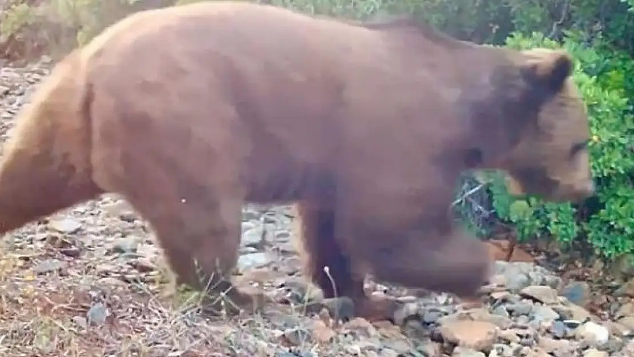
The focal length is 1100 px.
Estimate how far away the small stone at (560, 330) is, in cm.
455.1
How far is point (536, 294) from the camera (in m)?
4.973
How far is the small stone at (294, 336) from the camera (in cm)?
379.9
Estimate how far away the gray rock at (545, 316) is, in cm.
467.6
